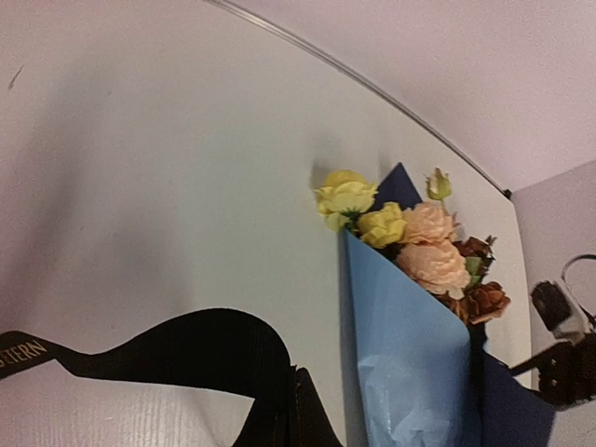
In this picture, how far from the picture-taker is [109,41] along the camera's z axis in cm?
21.8

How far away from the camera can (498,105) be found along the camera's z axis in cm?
46.0

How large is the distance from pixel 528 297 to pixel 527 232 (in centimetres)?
17.9

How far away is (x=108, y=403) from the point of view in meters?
0.150

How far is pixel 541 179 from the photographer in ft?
2.177

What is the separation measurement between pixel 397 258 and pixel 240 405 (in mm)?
192

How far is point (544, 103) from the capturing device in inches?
16.78

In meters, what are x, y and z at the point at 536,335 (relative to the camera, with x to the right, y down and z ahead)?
(0.594, 0.284, 0.567)

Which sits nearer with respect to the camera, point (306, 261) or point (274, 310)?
point (274, 310)

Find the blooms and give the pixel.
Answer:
(411, 238)

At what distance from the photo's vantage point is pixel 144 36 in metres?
0.240

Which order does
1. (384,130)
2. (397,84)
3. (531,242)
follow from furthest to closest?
1. (531,242)
2. (397,84)
3. (384,130)

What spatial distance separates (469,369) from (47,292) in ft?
1.175

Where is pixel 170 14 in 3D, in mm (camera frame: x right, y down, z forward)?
(-122, -209, 264)

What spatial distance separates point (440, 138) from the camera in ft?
1.795

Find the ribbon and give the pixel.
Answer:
(187, 348)

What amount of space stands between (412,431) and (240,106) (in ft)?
1.113

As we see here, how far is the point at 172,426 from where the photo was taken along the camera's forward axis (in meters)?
0.167

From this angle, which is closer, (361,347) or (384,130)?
(361,347)
